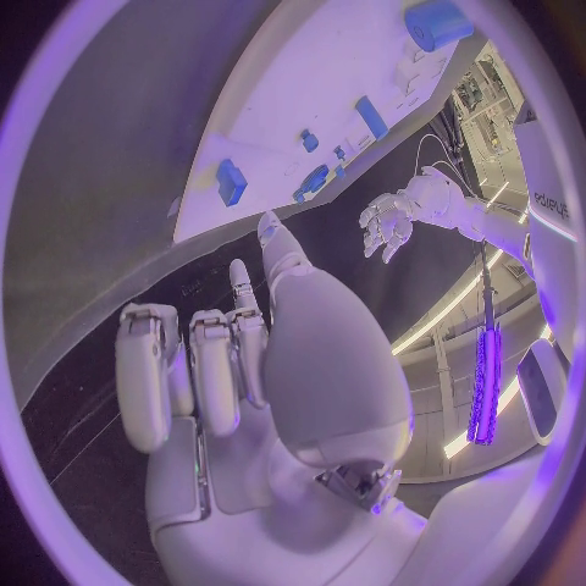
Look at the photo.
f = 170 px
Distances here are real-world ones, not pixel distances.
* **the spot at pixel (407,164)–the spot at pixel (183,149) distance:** 95.4 centimetres
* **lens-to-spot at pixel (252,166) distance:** 13.9 centimetres
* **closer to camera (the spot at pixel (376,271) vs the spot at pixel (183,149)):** the spot at pixel (183,149)
